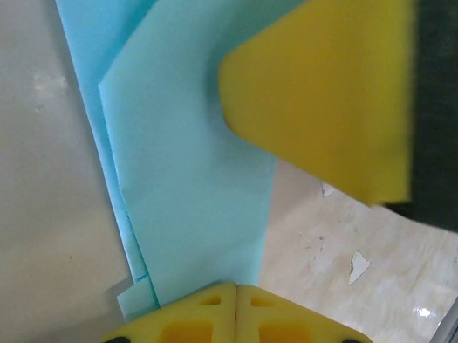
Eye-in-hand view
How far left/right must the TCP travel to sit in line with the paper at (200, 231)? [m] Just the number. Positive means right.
-0.009
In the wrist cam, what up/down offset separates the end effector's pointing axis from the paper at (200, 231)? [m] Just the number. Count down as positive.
-0.023
